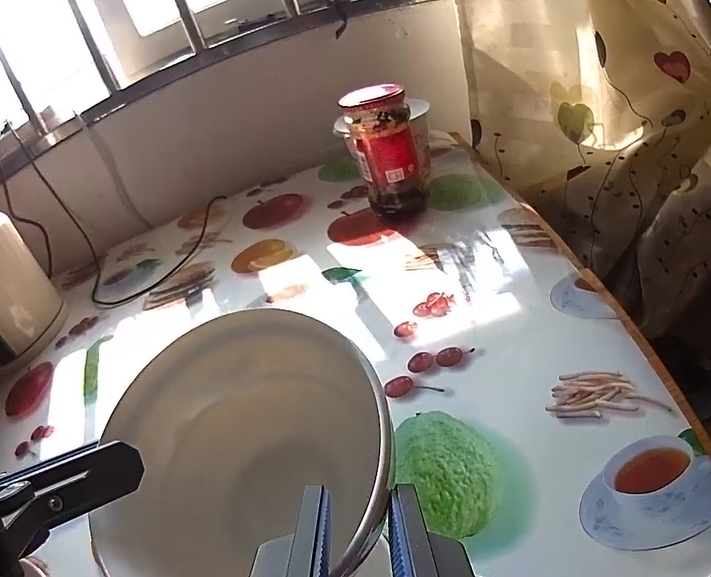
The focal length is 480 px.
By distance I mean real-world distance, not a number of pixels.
Between the spot at (119, 314) and the spot at (489, 303), the distance is 42.0 centimetres.
The spot at (688, 377) is at a depth of 58.6 centimetres.
Relative to the spot at (376, 423), the spot at (527, 544) is further back by 8.0 centimetres.
The camera depth at the spot at (119, 314) is 52.6 centimetres.
distance from the spot at (688, 377) to the spot at (308, 540) is roughly 72.0 centimetres
Relative to the camera, the spot at (130, 506) sits at a depth of 14.5 centimetres.
